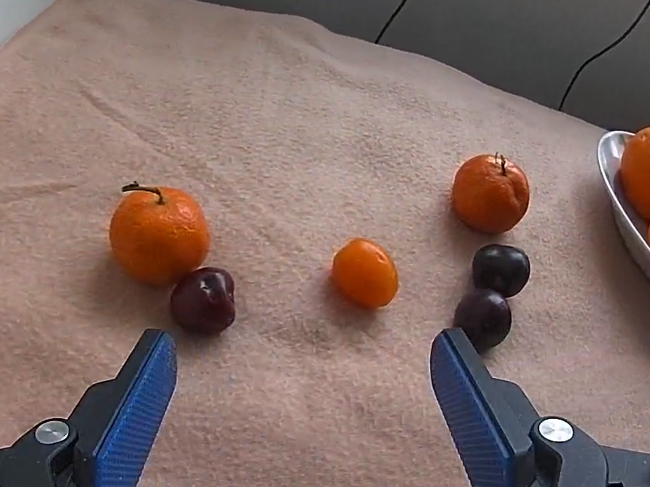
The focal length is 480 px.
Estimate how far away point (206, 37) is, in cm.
28.9
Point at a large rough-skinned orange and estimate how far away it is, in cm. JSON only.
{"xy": [159, 234], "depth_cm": 15.6}
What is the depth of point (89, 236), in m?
0.174
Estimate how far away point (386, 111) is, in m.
0.282
